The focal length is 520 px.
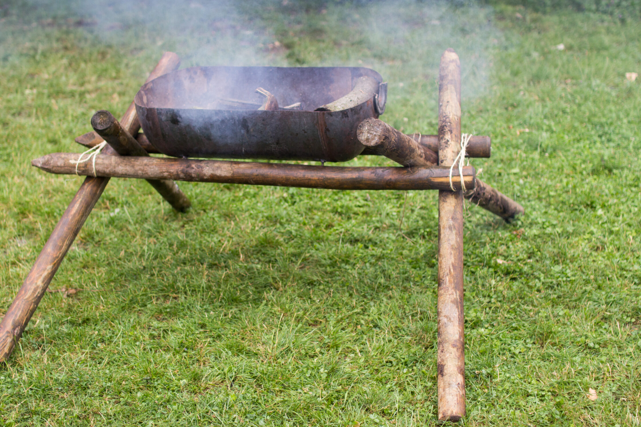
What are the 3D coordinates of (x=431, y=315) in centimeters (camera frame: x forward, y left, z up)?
(276, -58, -54)

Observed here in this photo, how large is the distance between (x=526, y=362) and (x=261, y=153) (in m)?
1.58

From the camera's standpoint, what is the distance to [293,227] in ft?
11.4

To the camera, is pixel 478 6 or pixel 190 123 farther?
pixel 478 6

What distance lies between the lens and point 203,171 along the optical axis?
2534mm

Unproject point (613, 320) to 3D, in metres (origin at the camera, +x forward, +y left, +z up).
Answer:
(2.65, -1.46, -0.53)

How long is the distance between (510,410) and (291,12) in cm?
640

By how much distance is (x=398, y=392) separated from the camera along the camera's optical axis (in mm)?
2349

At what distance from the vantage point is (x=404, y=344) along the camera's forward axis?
8.55 feet

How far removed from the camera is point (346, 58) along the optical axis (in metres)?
5.99

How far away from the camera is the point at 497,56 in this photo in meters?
5.87

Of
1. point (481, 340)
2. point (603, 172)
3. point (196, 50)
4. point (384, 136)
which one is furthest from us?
point (196, 50)

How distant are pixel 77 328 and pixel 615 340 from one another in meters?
2.69

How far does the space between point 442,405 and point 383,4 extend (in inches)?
251

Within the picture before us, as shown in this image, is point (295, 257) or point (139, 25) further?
point (139, 25)

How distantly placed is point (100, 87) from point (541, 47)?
497 cm

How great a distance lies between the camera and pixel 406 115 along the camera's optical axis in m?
4.85

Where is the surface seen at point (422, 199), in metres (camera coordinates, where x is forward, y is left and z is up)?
(3.74, -0.73, 0.10)

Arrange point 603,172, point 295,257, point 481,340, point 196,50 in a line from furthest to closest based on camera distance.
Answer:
point 196,50 → point 603,172 → point 295,257 → point 481,340

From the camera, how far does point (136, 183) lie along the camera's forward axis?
4026 millimetres

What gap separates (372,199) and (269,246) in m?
0.90

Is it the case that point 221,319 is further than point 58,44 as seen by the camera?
No

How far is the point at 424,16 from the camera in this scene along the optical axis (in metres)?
7.04
